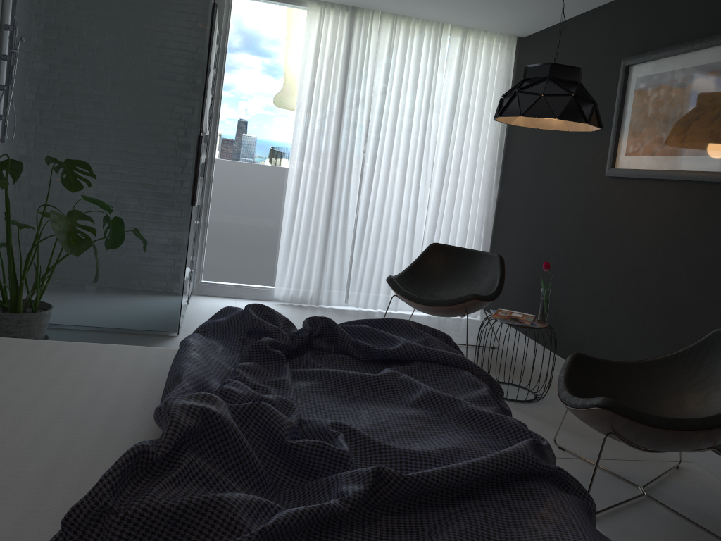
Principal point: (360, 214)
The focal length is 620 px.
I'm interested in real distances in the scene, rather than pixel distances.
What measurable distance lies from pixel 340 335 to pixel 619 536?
4.06 feet

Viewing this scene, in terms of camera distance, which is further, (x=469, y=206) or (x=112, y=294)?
(x=469, y=206)

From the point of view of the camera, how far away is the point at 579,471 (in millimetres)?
2702

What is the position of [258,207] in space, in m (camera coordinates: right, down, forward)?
(-0.86, -0.06, 5.20)

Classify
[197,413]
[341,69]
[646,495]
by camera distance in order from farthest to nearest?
[341,69], [646,495], [197,413]

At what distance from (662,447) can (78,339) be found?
10.0 ft

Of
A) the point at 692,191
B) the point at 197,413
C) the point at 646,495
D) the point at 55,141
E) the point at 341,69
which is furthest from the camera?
the point at 341,69

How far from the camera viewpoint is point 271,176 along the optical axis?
5199mm

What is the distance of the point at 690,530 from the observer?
2316 mm

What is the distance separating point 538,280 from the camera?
4611 millimetres

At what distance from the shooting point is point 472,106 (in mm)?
5353

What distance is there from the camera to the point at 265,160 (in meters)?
5.18

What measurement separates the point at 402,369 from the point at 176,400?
35.8 inches

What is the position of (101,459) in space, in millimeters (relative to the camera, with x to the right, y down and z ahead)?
(-597, 564, 1435)

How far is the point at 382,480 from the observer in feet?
4.05

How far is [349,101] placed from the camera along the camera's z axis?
5.14 meters

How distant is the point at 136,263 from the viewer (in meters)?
3.84

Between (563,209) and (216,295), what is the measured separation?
2.82m

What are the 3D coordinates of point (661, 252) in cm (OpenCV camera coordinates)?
(162, 20, 334)

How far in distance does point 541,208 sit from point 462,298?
3.51 feet

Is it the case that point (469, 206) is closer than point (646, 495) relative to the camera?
No

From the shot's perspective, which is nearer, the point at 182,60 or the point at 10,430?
the point at 10,430

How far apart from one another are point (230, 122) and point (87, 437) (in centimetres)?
381
